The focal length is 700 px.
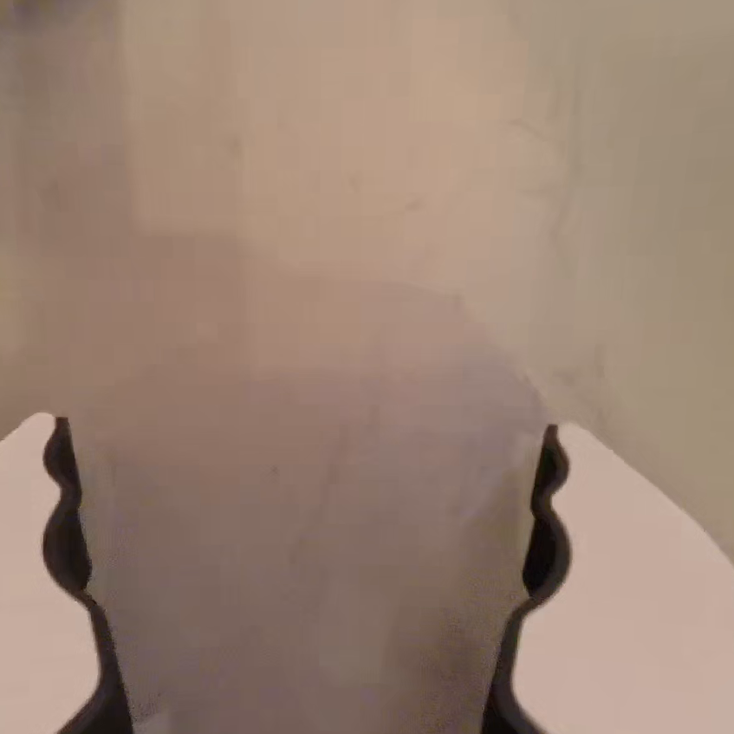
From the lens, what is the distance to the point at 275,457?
14.6cm

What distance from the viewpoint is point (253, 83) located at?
168 millimetres

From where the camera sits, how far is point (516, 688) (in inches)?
2.83

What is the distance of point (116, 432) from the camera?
145 millimetres

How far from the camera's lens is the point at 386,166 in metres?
0.165

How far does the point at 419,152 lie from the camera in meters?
0.166

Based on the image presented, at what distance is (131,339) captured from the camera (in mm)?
151

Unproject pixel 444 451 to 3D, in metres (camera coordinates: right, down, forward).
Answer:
(0.016, 0.019, 0.148)

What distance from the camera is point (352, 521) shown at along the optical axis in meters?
0.143

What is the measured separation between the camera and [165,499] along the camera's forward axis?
0.466 feet
